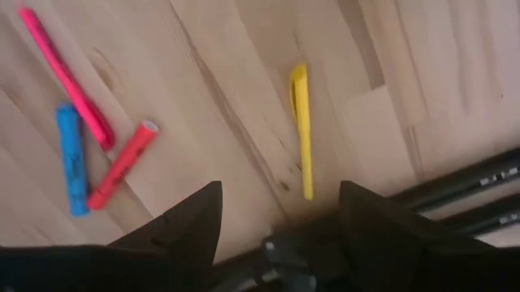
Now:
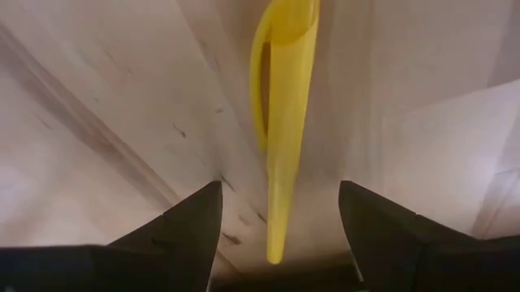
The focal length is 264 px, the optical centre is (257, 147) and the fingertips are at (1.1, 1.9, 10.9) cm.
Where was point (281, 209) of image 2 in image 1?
[307, 162]
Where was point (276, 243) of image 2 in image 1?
[308, 188]
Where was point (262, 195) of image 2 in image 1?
[299, 152]
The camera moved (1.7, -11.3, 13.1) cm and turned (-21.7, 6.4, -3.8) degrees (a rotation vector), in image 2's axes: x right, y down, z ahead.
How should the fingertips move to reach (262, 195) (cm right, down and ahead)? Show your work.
Same point in image 1: (299, 152)
Lens distortion: small
Corrected for the turn = (299, 152) rotated by (21.7, -6.4, 3.8) degrees = (274, 50)
Shift in y = 50 - 195 = -145 px
Pixels from centre = 50 - 147 = -97 px
Depth = (focal length * move down - pixels from centre * move ahead) / shift = (264 * (-11.3) - (-97) * 13.1) / (-145) = (-2983.2 - (-1270.7)) / (-145) = -1712.5 / (-145) = 11.8 cm
Right of the camera = (x - centre x) * depth / focal length = (262 - 257) * 11.8 / 264 = 0.2 cm
Down from the camera = (y - centre y) * depth / focal length = (195 - 147) * 11.8 / 264 = 2.1 cm
From the fingertips = (right, down, depth) - fingertips = (0.2, 2.1, 11.8) - (1.1, 1.9, 10.9) = (-0.9, 0.2, 0.9) cm
Would the fingertips close on that exact spot? maybe
